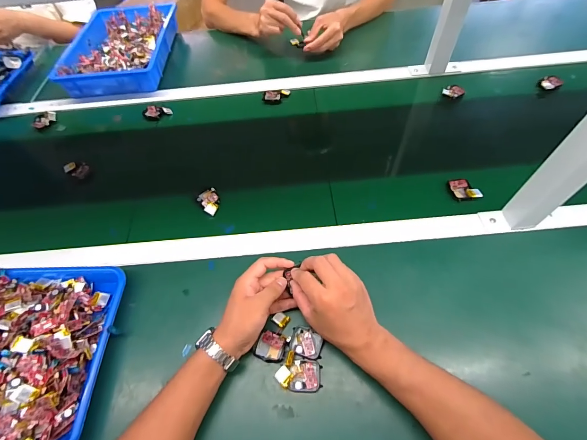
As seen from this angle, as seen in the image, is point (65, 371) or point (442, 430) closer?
point (442, 430)

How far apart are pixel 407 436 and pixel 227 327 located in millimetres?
248

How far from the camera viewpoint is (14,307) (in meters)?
0.443

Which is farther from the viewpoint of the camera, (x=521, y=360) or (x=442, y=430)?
(x=521, y=360)

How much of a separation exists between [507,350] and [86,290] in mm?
608

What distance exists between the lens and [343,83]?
756mm

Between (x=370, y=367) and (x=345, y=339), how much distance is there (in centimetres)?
4.2

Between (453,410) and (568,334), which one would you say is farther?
(568,334)

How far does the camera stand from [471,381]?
39.8 centimetres

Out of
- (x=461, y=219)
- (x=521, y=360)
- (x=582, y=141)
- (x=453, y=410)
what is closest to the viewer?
(x=453, y=410)

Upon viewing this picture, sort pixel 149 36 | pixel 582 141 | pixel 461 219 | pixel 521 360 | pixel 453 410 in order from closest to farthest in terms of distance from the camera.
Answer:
1. pixel 453 410
2. pixel 582 141
3. pixel 521 360
4. pixel 461 219
5. pixel 149 36

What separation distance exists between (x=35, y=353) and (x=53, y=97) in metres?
0.707

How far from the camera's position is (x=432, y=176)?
0.565 metres

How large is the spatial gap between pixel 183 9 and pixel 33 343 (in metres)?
2.311

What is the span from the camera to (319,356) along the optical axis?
0.419 metres

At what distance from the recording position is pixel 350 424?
0.379 metres

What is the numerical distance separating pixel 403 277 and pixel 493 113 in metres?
0.486

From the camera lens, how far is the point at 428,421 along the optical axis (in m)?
0.337

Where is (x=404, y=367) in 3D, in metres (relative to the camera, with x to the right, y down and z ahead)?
(0.126, 0.168, 0.353)

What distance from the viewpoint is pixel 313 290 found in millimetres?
370

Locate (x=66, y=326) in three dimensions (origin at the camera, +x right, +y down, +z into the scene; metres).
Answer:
(-0.314, 0.148, 0.428)

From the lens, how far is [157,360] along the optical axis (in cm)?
43.8

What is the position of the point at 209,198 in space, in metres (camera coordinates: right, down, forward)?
(-0.152, -0.038, 0.562)
